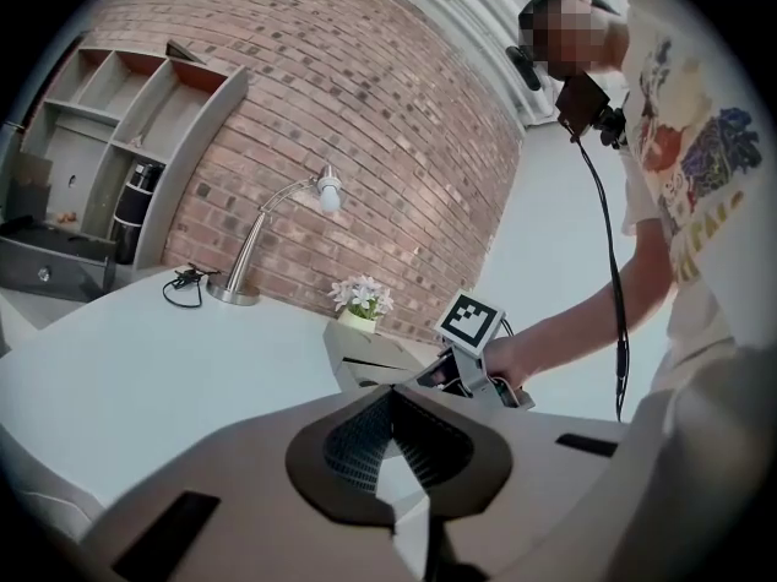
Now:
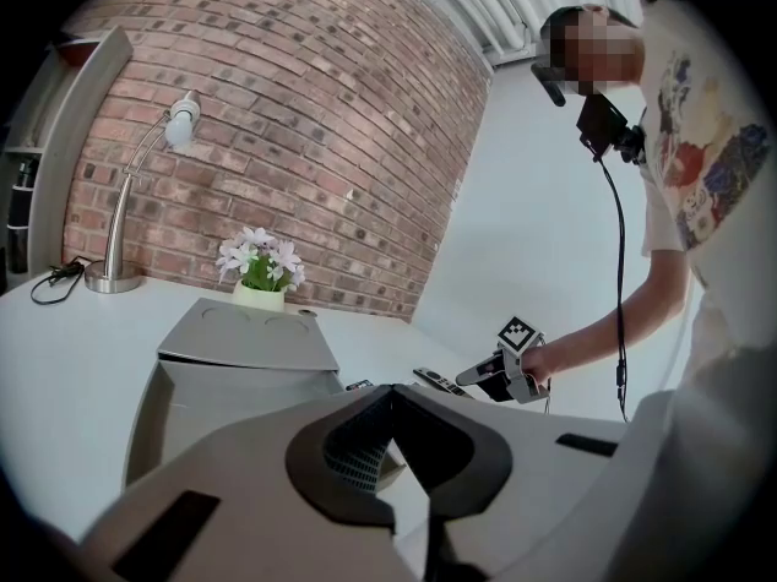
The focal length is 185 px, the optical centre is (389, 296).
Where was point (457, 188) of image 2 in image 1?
[490, 242]
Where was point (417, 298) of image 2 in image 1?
hidden
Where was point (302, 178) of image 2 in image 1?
[386, 237]
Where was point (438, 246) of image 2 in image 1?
[472, 290]
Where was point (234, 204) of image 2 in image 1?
[338, 250]
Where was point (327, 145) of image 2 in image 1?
[405, 213]
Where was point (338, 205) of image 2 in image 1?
[408, 258]
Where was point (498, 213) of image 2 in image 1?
[522, 267]
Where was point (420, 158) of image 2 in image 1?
[466, 221]
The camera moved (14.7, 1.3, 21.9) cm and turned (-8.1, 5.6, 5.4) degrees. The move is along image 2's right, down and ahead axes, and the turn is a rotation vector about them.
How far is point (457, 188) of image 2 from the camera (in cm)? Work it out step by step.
In image 1: (490, 242)
Lens distortion: too large to triangulate
Depth: about 86.1 cm
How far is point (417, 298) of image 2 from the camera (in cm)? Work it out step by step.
In image 1: hidden, so can't triangulate
Depth: about 94.5 cm
